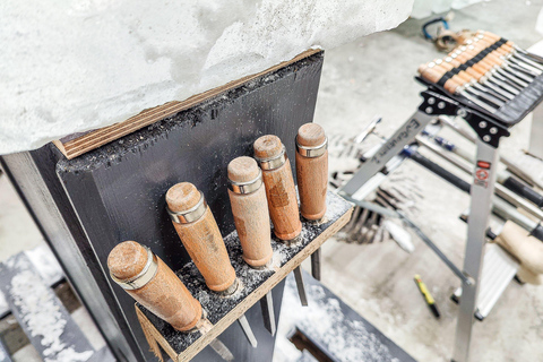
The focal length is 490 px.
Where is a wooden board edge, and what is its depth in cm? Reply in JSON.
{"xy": [157, 114], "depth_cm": 51.8}
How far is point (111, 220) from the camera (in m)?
0.527
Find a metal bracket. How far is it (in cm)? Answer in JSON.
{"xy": [466, 113], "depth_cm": 100.6}
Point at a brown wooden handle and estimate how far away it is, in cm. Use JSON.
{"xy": [201, 238], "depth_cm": 52.0}
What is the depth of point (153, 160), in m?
0.525
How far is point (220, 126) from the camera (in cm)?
57.1
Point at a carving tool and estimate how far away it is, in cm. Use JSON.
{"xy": [252, 222], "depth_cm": 55.7}
